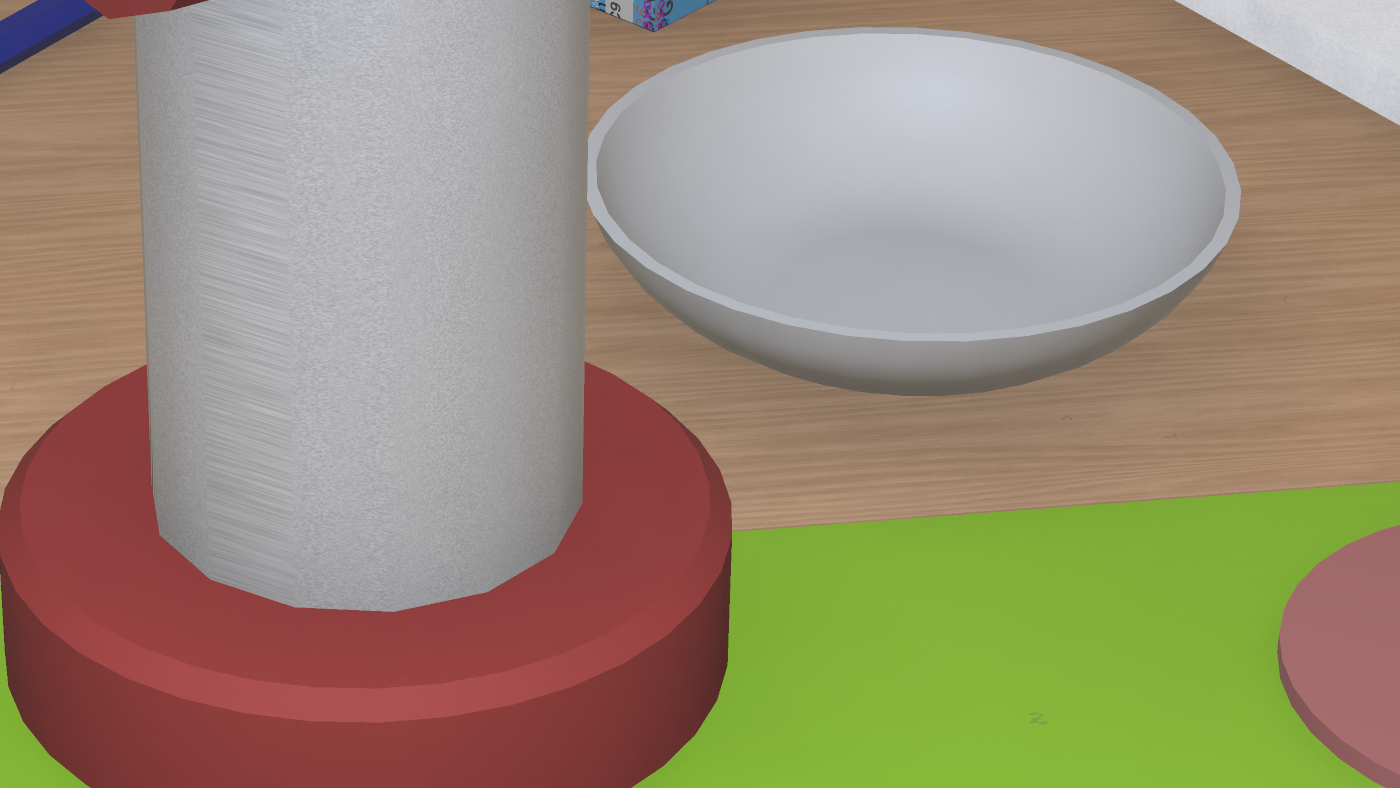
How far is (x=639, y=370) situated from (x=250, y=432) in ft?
0.540

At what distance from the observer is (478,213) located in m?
0.772

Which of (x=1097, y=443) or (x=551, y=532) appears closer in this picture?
(x=551, y=532)

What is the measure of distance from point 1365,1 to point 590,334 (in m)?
0.231

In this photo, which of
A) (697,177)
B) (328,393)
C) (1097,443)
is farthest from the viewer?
(697,177)

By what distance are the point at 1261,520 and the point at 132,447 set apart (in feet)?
0.702

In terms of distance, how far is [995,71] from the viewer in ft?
3.284

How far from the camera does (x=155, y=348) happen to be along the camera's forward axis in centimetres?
80.3

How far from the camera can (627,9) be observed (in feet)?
3.515

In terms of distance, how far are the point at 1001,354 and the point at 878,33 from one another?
12.5 cm

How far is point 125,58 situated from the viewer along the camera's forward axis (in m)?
1.052

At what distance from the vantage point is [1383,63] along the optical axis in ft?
3.417

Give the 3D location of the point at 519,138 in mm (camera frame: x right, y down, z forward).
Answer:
(-29, -41, 771)

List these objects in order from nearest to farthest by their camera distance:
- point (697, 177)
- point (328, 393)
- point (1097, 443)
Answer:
point (328, 393) < point (1097, 443) < point (697, 177)

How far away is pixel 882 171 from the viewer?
0.999 metres

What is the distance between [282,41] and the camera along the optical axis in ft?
2.460

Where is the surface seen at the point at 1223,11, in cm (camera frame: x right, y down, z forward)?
(11.8, -8.6, 107.8)

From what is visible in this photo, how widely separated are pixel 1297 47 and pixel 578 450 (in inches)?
11.55

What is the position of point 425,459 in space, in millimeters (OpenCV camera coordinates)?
(-45, 11, 791)

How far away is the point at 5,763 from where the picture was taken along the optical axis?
0.824m

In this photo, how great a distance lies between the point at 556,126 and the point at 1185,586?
0.173 meters
